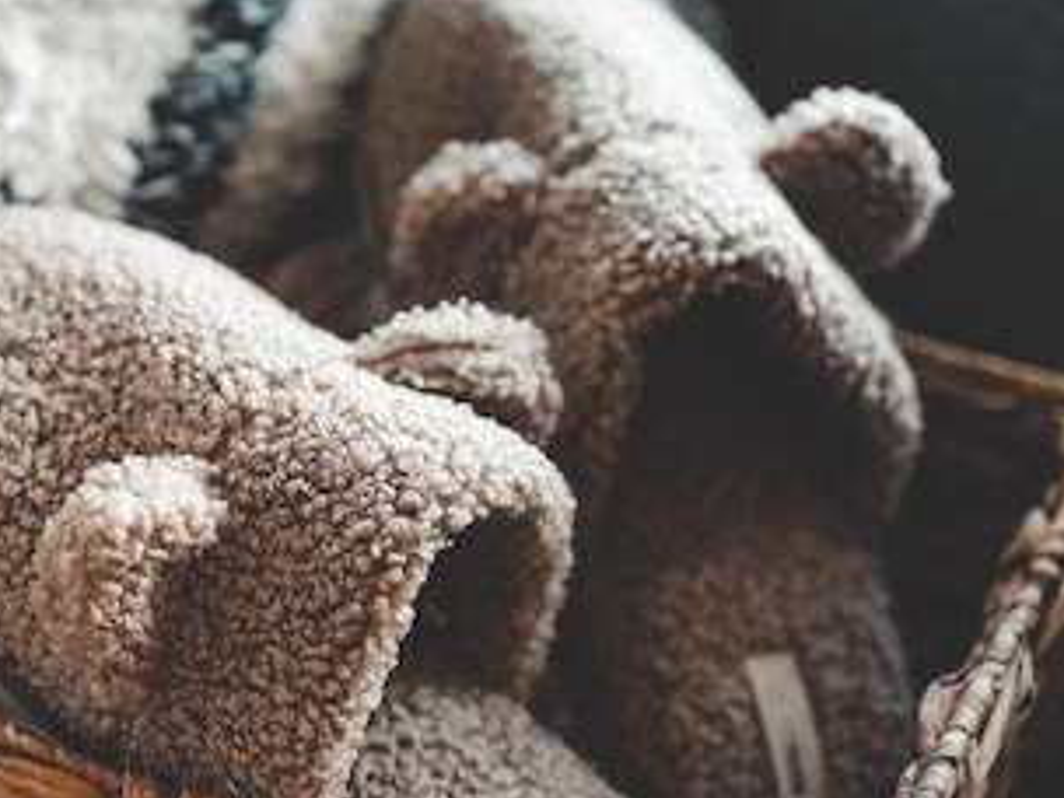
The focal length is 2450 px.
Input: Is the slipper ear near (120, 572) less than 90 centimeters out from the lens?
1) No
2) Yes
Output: 2
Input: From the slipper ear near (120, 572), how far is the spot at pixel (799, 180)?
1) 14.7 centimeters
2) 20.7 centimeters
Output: 2
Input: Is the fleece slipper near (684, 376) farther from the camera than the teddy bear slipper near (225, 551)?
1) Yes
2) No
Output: 1
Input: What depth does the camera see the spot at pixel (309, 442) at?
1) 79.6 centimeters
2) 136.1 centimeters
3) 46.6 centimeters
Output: 3
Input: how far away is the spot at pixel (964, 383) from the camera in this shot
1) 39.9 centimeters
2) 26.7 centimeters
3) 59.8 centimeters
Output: 3
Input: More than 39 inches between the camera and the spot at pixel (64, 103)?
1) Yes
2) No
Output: 2
